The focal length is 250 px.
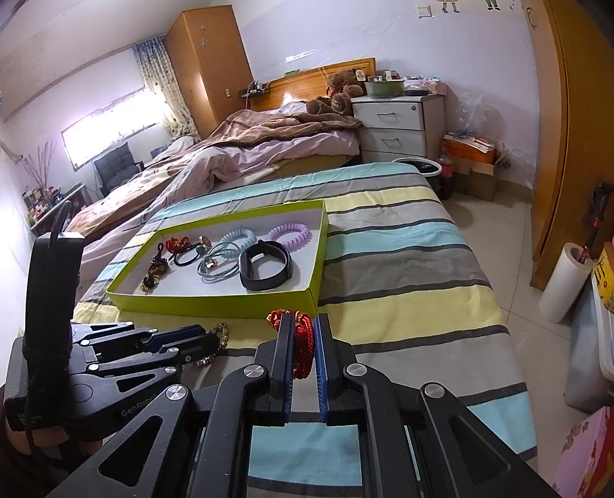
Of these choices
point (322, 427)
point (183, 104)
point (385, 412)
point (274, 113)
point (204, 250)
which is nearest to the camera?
point (385, 412)

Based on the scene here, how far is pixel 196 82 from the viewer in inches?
77.38

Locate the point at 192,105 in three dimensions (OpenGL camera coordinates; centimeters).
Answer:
(-128.4, 164.7, -229.9)

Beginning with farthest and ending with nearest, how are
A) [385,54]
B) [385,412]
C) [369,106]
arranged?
[385,54], [369,106], [385,412]

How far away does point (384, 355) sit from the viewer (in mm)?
160

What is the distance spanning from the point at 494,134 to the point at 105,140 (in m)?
3.55

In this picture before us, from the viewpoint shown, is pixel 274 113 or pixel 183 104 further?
pixel 183 104

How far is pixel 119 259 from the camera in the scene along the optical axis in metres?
0.39

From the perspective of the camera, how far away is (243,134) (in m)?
1.20

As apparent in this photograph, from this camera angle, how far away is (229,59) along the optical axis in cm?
194.5

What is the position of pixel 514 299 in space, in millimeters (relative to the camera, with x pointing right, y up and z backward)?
(745, -172, -659)

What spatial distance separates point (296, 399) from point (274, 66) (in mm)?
2619

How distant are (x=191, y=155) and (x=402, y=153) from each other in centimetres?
146.7

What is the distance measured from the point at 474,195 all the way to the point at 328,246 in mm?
1349

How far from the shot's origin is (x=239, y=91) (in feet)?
7.08

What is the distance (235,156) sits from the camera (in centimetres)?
96.3

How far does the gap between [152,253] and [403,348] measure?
0.37 metres

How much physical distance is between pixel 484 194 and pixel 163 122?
320.0cm

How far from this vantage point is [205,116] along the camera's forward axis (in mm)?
2236

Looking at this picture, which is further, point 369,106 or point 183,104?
point 183,104

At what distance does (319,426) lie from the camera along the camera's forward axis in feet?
0.42

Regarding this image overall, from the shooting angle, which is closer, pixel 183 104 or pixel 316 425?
pixel 316 425

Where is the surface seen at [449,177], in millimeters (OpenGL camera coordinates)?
(768, 392, -1167)
